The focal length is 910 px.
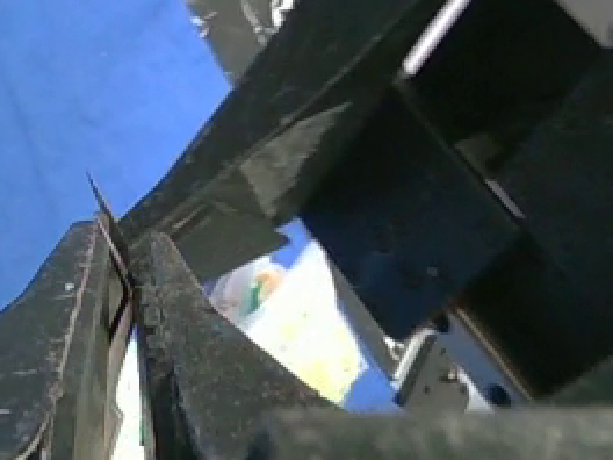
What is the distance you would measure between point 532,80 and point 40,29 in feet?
0.989

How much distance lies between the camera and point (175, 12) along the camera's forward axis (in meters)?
0.510

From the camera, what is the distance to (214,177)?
0.171m

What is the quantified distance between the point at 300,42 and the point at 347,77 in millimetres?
11

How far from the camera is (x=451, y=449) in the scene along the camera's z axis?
3.6 cm

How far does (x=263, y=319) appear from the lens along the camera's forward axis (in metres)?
0.486

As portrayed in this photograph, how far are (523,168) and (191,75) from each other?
36.3cm

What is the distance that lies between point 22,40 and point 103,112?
0.196ft

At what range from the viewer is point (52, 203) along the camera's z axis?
426 mm

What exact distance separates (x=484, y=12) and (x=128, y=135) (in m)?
0.309

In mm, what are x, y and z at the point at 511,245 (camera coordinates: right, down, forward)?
(39, 2, 188)

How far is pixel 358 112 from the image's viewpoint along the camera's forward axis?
18.0 cm

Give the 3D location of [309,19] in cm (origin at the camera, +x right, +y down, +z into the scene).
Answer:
(0.1, -3.9, 17.1)

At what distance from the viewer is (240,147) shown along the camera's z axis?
0.171 m

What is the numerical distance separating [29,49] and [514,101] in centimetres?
29.2

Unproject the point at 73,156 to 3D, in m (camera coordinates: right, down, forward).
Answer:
(-0.115, -0.036, 0.439)

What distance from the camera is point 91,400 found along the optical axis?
9.0 cm

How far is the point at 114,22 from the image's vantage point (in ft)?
1.539
